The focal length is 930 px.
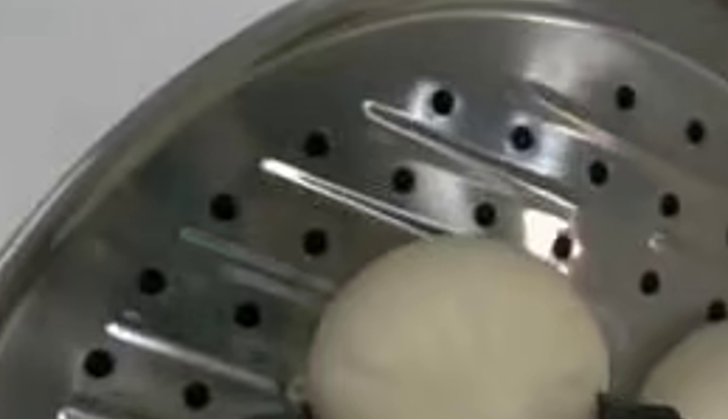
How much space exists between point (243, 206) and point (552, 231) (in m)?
0.085

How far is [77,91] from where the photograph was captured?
363 mm

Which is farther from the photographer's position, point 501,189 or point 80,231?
point 501,189

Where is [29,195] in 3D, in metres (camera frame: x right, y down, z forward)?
(-0.127, -0.005, 0.361)

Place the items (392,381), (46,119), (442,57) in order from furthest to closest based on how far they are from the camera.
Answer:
1. (46,119)
2. (442,57)
3. (392,381)

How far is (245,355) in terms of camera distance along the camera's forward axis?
0.773 feet

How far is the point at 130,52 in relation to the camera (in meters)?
0.367

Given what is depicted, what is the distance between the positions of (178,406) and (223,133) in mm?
68

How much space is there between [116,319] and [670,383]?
0.482ft

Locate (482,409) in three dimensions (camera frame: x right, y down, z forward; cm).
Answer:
(2.8, 4.6, 21.3)

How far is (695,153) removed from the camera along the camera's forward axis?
0.865 feet

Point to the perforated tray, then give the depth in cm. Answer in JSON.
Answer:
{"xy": [215, 282], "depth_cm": 23.3}

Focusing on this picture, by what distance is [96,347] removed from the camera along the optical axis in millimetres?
225

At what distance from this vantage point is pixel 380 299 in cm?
22.4

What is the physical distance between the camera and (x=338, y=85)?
23.7cm

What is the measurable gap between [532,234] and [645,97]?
51mm

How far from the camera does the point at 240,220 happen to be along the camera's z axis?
23.4cm

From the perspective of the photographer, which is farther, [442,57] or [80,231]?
[442,57]
